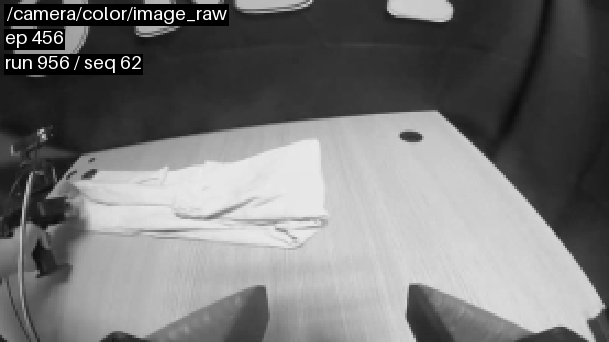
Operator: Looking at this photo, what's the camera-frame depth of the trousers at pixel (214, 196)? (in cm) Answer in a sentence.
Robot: The camera is separated from the trousers at pixel (214, 196) by 44.6 centimetres.
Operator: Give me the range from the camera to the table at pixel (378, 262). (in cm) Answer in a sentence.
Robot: In this image, the depth of the table at pixel (378, 262) is roughly 34.7 centimetres.
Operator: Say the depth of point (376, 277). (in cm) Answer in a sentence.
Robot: Measured from the camera, point (376, 277) is 32.6 centimetres away.
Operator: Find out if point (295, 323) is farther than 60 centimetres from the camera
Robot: Nope
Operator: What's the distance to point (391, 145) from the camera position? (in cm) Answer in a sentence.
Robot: The scene depth at point (391, 145) is 58.6 centimetres.
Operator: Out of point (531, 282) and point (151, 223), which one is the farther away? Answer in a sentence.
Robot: Of point (531, 282) and point (151, 223), the one with the larger depth is point (151, 223).
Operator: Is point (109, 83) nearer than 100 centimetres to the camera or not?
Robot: Yep
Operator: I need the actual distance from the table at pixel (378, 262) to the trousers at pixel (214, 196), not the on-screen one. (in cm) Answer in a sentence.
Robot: The segment joining the table at pixel (378, 262) and the trousers at pixel (214, 196) has a length of 28.5 centimetres.
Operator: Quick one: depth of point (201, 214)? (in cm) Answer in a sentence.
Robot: The range from the camera to point (201, 214) is 41.9 centimetres.
